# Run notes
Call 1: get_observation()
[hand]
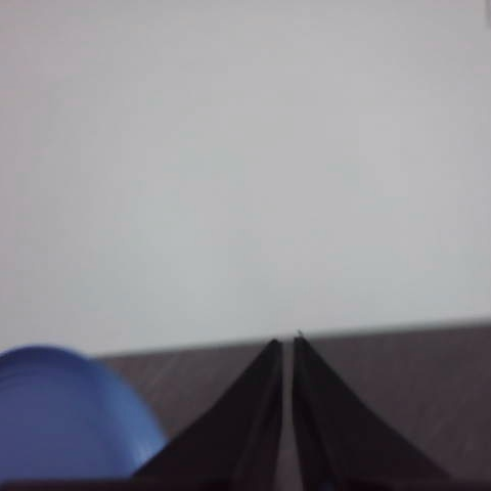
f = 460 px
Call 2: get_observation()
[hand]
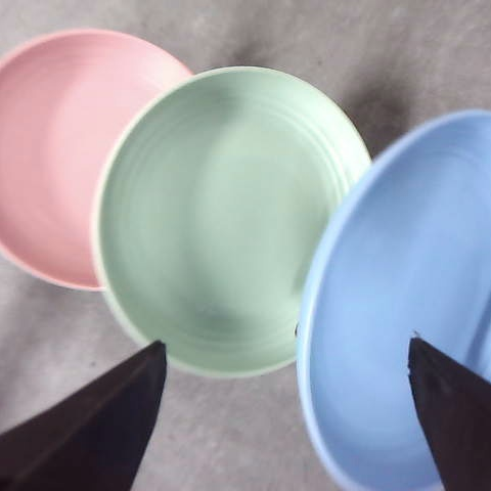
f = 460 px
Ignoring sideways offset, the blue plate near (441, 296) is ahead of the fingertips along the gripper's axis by 13.2 centimetres.
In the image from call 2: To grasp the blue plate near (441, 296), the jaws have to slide right.
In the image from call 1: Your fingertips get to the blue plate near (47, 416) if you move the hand 18.4 centimetres to the left, 18.0 centimetres down and 18.1 centimetres forward.
